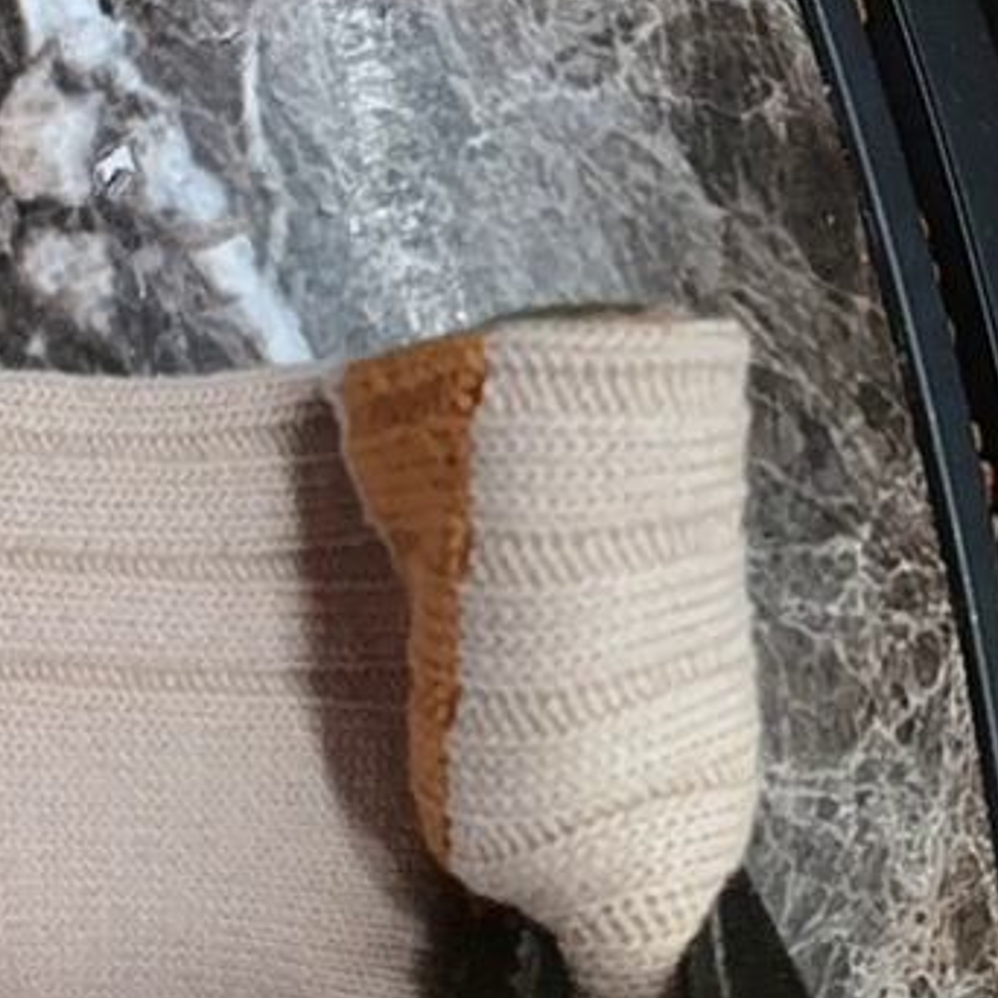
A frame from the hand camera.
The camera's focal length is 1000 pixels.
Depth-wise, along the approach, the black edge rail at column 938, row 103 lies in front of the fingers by 8 cm.
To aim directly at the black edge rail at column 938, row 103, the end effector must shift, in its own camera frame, up.
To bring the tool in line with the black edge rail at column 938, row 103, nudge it right.
